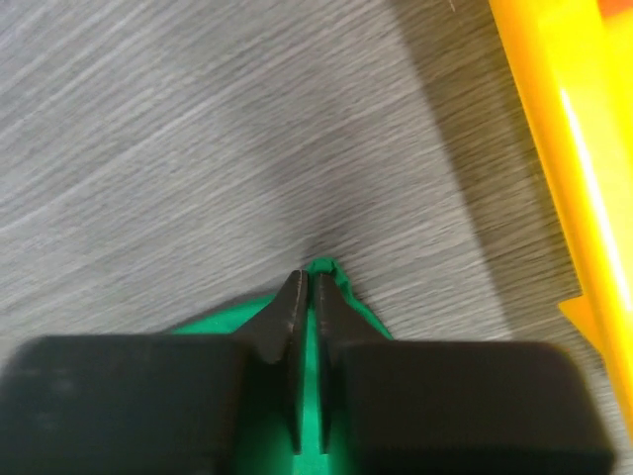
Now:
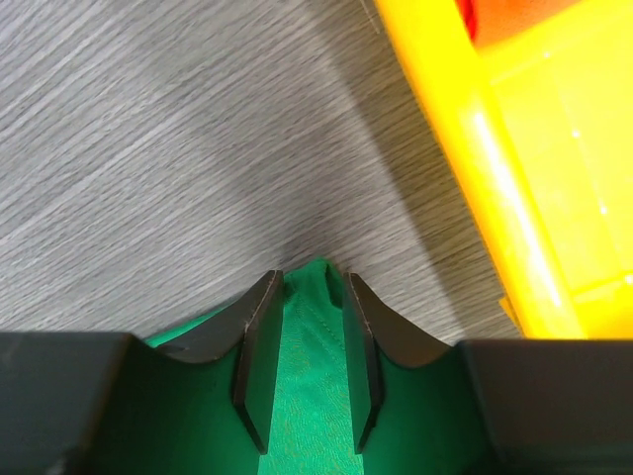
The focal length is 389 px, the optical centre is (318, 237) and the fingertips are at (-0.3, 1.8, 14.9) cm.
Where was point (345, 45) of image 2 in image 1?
[417, 21]
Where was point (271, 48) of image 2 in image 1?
[337, 22]
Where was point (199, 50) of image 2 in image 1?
[260, 20]
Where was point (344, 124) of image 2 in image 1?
[407, 106]
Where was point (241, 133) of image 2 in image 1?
[297, 110]
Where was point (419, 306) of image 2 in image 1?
[467, 304]
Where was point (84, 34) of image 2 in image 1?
out of view
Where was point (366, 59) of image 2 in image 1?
[438, 38]
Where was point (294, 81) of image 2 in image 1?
[358, 58]
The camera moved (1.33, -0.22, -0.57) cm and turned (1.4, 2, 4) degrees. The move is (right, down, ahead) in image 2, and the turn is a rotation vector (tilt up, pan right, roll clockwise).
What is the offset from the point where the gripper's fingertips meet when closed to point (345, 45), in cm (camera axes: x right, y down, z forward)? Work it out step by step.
In image 1: (417, 21)
Lens distortion: small
Without the rotation = (417, 21) rotated by (-1.4, -2, -4) degrees = (387, 29)
Disparity in x = 387 - 345 = 42 px
Pixels from centre = 387 - 318 = 69 px
Depth = (focal length · move right - pixels from centre · move ahead) / disparity = (389 · 1.33 - 69 · (-0.57)) / 42 = (517.37 - (-39.33)) / 42 = 556.7 / 42 = 13.3 cm
Right of the camera = (x - centre x) · depth / focal length = (345 - 318) · 13.3 / 389 = 0.9 cm
Down from the camera = (y - centre y) · depth / focal length = (45 - 237) · 13.3 / 389 = -6.6 cm
From the fingertips = (right, down, depth) - fingertips = (0.9, -6.6, 13.3) - (-0.3, 1.8, 14.9) = (1.2, -8.4, -1.6) cm
Would the fingertips close on that exact spot? no
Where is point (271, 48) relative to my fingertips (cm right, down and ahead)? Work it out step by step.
In image 1: (337, 22)
Lens distortion: small
Without the rotation = (337, 22) rotated by (-1.4, -2, -4) degrees = (309, 34)
Disparity in x = 309 - 271 = 38 px
Pixels from centre = 309 - 318 = -9 px
Depth = (focal length · move right - pixels from centre · move ahead) / disparity = (389 · 1.33 - (-9) · (-0.57)) / 38 = (517.37 - 5.13) / 38 = 512.24 / 38 = 13.5 cm
Right of the camera = (x - centre x) · depth / focal length = (271 - 318) · 13.5 / 389 = -1.6 cm
Down from the camera = (y - centre y) · depth / focal length = (48 - 237) · 13.5 / 389 = -6.6 cm
From the fingertips = (right, down, depth) - fingertips = (-1.6, -6.6, 13.5) - (-0.3, 1.8, 14.9) = (-1.3, -8.4, -1.4) cm
Would the fingertips close on that exact spot? no
